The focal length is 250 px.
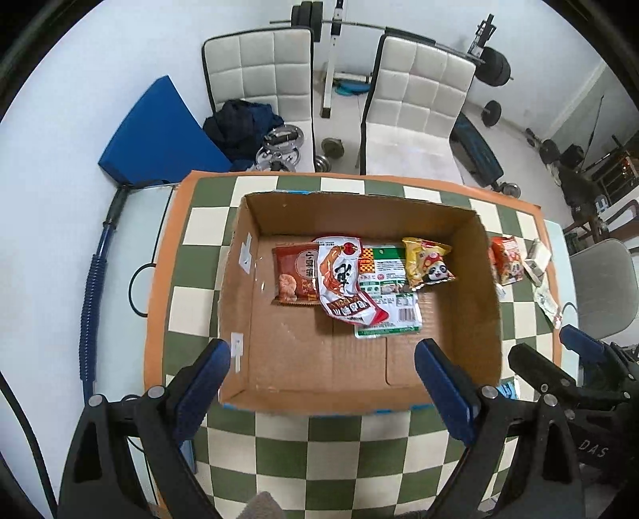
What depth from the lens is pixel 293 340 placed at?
335 mm

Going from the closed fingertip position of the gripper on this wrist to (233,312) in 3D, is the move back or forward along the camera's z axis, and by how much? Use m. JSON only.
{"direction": "forward", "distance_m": 0.145}

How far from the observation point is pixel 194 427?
6.9cm

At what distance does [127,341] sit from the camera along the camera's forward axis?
0.33 meters

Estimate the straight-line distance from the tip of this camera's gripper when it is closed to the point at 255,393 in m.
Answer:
0.22

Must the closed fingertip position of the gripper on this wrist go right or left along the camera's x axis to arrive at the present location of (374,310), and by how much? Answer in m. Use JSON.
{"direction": "right", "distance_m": 0.075}

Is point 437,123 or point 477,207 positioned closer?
point 477,207

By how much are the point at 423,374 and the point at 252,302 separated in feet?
0.94

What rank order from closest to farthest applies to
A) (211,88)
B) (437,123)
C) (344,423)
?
(344,423)
(211,88)
(437,123)

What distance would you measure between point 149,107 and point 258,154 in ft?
1.49

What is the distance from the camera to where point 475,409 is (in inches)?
2.43

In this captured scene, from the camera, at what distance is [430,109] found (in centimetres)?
77.4

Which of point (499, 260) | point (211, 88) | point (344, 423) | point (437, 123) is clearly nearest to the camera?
point (344, 423)

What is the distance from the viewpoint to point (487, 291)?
0.28 m

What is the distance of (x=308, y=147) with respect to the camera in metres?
0.81

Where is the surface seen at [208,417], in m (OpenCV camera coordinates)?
(-0.173, 0.224, 0.299)

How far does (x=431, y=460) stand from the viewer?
11.44 inches

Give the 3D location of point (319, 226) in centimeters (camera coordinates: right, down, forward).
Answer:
(-0.2, -6.5, 35.6)

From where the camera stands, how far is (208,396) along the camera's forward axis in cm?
8.5

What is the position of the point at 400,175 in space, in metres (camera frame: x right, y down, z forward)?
(0.282, -0.341, 0.792)

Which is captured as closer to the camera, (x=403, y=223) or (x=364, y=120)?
(x=403, y=223)

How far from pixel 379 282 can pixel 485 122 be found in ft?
7.89

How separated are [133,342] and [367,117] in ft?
3.46

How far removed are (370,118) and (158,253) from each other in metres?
0.91

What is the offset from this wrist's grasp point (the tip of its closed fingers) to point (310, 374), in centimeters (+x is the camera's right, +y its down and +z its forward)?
(-1.5, 10.9, 19.1)

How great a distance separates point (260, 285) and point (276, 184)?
187mm

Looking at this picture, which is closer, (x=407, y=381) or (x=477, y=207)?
(x=407, y=381)
